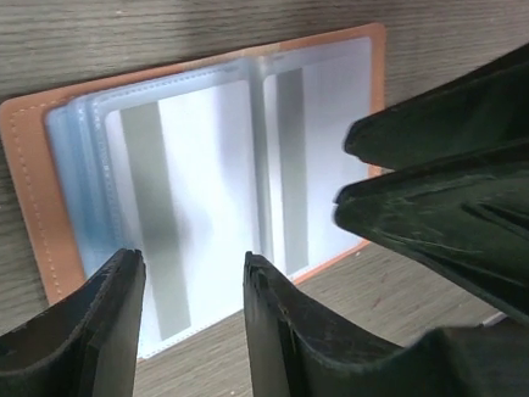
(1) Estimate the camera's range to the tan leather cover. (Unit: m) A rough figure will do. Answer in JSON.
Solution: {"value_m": 0.13}
